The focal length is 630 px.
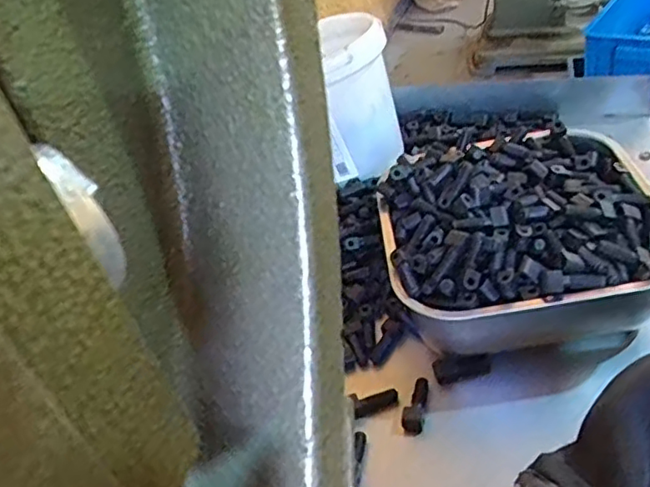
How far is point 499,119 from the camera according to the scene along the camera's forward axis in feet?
1.959

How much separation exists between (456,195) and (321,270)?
12.14 inches

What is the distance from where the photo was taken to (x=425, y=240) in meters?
0.398

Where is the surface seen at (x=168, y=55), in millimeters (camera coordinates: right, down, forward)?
(-28, -33, 112)

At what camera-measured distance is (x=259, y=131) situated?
11.3 cm

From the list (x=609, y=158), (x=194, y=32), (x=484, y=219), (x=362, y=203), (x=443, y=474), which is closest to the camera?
(x=194, y=32)

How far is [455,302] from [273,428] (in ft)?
0.854

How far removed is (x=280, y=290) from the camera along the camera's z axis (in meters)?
0.120

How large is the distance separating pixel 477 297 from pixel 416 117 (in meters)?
0.321

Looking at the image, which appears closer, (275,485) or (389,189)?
(275,485)

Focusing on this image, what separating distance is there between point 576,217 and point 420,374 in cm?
14.1

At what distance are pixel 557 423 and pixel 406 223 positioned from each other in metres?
0.157

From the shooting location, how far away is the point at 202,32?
0.109 meters

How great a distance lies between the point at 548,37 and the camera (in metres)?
2.420

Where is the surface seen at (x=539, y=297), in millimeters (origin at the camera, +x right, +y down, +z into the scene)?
(122, 31, 356)

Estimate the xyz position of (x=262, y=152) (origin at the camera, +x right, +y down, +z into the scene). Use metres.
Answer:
(-0.011, -0.016, 0.114)

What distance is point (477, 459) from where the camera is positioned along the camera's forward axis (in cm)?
36.1

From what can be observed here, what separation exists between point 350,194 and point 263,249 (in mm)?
425

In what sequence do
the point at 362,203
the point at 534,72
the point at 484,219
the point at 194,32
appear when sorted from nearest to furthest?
1. the point at 194,32
2. the point at 484,219
3. the point at 362,203
4. the point at 534,72

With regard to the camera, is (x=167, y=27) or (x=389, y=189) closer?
(x=167, y=27)

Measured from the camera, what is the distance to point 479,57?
105.79 inches

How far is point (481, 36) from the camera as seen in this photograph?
8.698 feet

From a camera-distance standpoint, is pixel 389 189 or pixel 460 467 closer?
pixel 460 467
